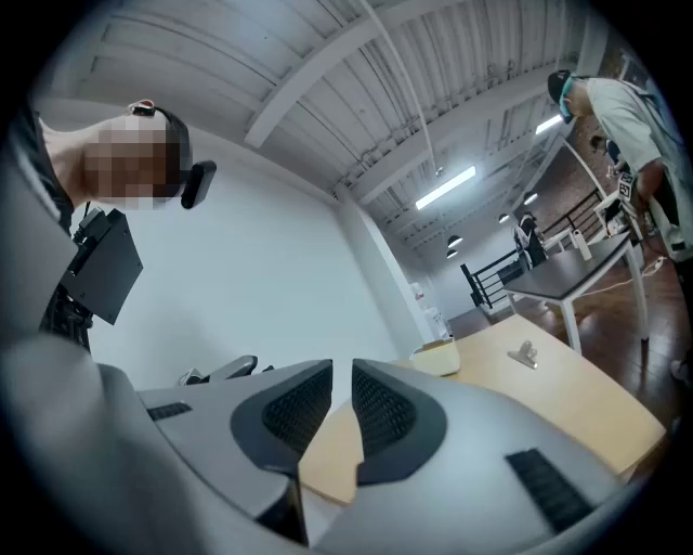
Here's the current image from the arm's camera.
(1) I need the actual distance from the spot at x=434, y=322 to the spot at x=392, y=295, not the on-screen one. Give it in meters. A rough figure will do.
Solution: about 1.1 m
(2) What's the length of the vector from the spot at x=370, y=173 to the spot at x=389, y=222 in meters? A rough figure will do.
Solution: about 1.4 m
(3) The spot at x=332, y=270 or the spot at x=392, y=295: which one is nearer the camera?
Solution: the spot at x=332, y=270
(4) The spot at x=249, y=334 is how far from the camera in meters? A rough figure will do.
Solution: about 0.6 m
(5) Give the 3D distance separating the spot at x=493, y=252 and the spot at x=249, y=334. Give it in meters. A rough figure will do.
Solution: about 5.2 m
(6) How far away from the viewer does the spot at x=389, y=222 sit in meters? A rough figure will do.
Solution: about 3.1 m
